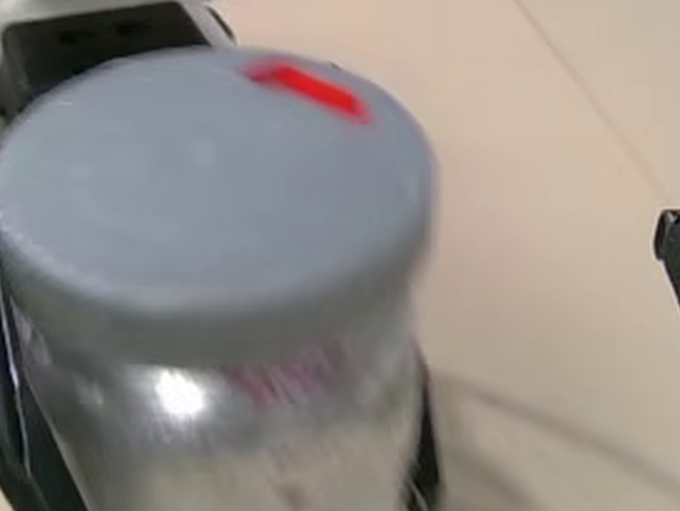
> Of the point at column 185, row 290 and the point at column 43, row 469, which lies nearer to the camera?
the point at column 185, row 290
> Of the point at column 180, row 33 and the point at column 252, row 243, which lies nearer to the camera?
the point at column 252, row 243
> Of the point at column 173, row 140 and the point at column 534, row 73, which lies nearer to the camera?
the point at column 173, row 140
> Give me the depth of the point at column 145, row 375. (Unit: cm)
around 9cm
